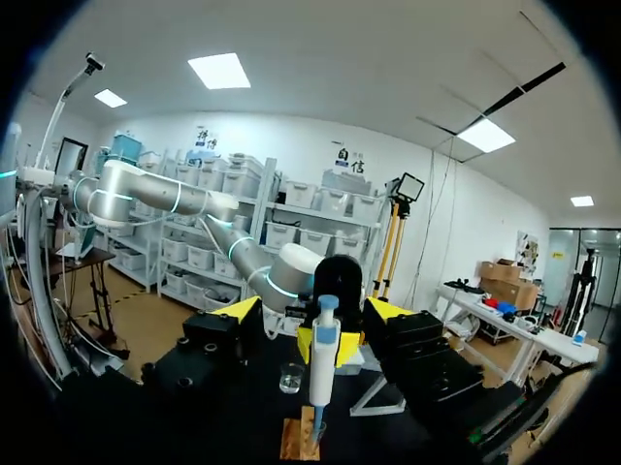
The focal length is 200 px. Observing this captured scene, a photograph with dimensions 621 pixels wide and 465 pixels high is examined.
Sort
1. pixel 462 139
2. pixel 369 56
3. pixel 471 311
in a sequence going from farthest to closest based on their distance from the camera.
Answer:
pixel 462 139 > pixel 471 311 > pixel 369 56

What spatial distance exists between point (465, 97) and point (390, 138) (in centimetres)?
129.7

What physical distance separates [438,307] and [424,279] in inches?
22.28

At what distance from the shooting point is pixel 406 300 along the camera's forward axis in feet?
7.987

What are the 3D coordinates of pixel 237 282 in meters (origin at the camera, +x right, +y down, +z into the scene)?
(-0.772, 0.559, 1.890)

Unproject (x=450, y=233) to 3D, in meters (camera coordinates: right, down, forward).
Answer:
(1.946, 0.108, 2.463)

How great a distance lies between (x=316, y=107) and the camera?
2166 millimetres

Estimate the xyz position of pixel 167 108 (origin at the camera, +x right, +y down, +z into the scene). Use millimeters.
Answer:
(-2387, -1907, 2258)

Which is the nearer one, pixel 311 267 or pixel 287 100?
pixel 311 267

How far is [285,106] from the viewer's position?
7.333ft

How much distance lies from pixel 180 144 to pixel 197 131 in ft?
1.074

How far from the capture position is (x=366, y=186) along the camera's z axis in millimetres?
2416

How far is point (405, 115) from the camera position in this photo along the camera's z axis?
6.221 ft

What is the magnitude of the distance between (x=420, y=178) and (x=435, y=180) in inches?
9.92

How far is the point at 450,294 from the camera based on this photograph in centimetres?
187.0

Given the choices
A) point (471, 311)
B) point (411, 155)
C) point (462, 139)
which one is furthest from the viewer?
point (411, 155)

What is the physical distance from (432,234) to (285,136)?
2.341m

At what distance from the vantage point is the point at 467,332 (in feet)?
6.125

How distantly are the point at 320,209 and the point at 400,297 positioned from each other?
1603 mm

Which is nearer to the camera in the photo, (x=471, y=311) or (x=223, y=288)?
(x=471, y=311)

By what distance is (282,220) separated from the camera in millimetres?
2274

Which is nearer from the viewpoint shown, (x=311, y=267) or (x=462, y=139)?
(x=311, y=267)

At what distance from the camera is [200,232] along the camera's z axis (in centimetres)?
188.6
